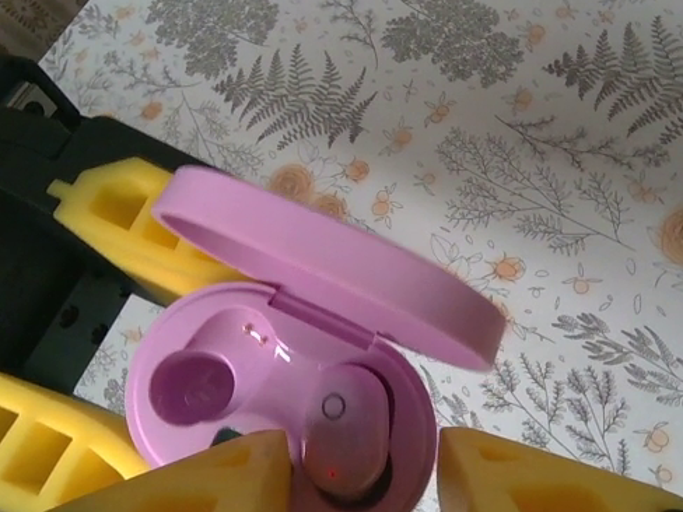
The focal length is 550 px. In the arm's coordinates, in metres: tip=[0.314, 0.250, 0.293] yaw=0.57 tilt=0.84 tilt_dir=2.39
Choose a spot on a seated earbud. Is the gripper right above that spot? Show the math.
Seated earbud: at (339, 417)
Spot straight below the gripper: (363, 453)
Gap right in the picture ≈ -0.002 m
Gap up in the picture ≈ 0.006 m
Picture right, in the arm's axes = (cos(yaw), sin(yaw)) = (cos(0.57), sin(0.57)) = (0.842, 0.540)
Picture up, in the arm's axes = (-sin(yaw), cos(yaw)) = (-0.540, 0.842)
Move = gap right * picture right + gap up * picture up = -0.002 * (0.842, 0.540) + 0.006 * (-0.540, 0.842) = (-0.005, 0.004) m
Goal = tip + move = (0.314, 0.250) + (-0.005, 0.004) = (0.309, 0.254) m
Distance to move = sqrt((-0.005)^2 + 0.004^2) = 0.006 m
Lined up (within 0.02 m)? 0.006 < 0.02, so yes
